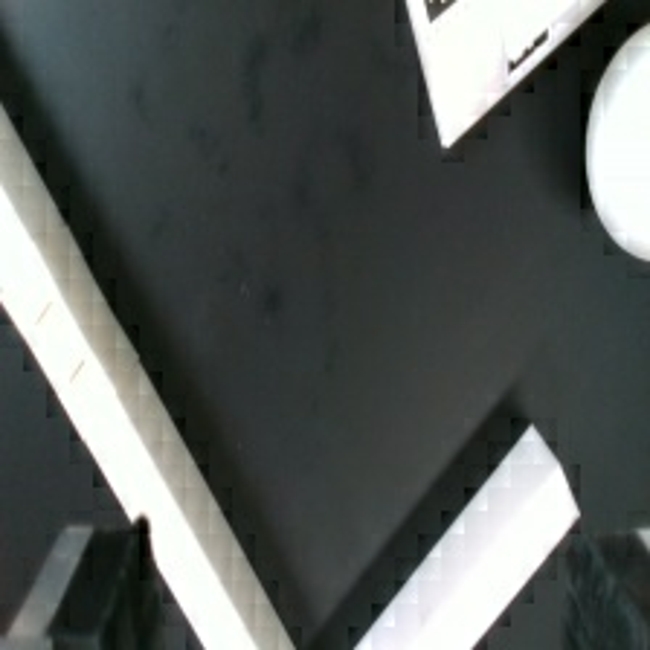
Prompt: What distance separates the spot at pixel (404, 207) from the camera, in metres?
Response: 0.235 m

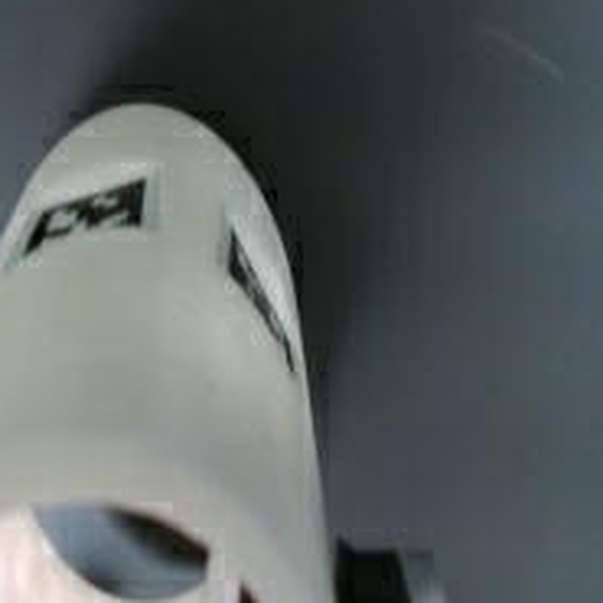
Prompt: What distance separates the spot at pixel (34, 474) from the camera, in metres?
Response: 0.063 m

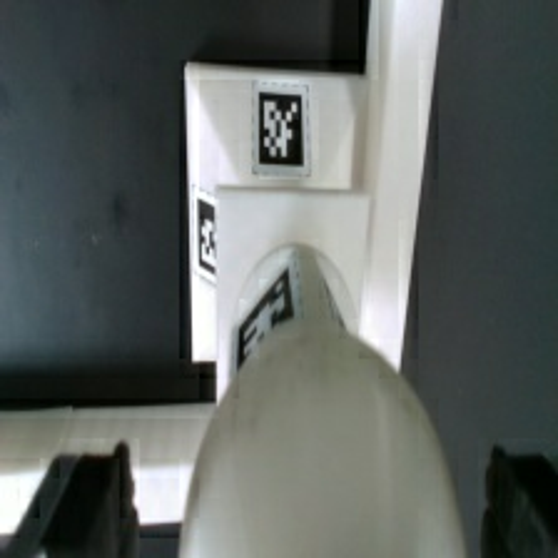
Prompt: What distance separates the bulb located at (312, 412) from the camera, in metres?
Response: 0.074 m

